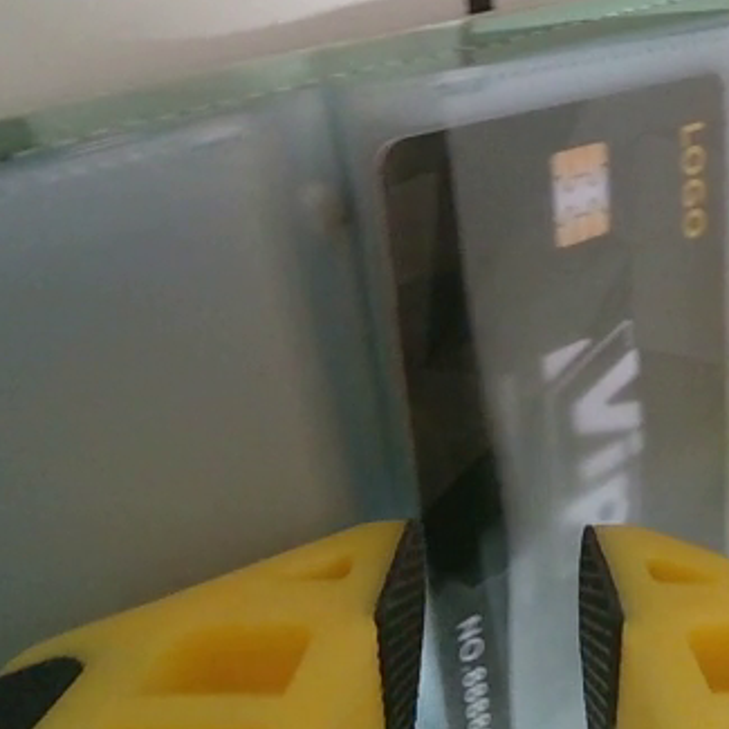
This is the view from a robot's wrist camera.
how far ahead of the gripper tips is the black credit card at column 606, row 303 along its axis

1.0 in

Lateral offset, tool tip to the black credit card at column 606, row 303?

0.5 in right

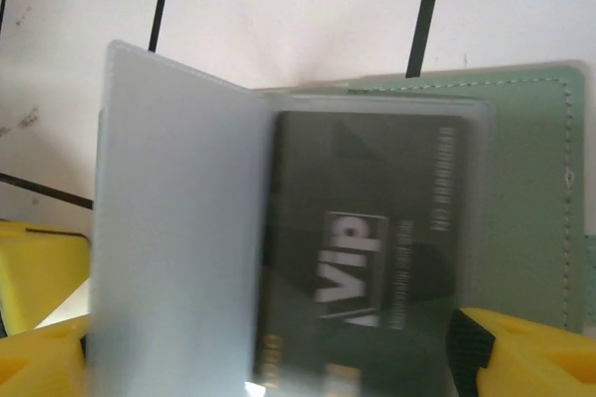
how far ahead of the gripper tips is the black credit card at column 366, row 262 along its axis

0.8 in

Lateral offset, tool tip to the black credit card at column 366, row 262?

0.9 in right

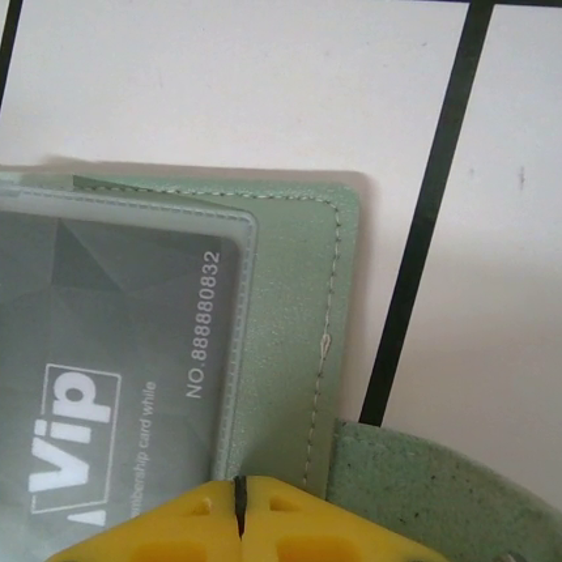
how far ahead of the gripper tips is the open card holder at column 290, row 301 along its axis

0.6 in

Lateral offset, tool tip to the open card holder at column 290, row 301?

0.3 in right

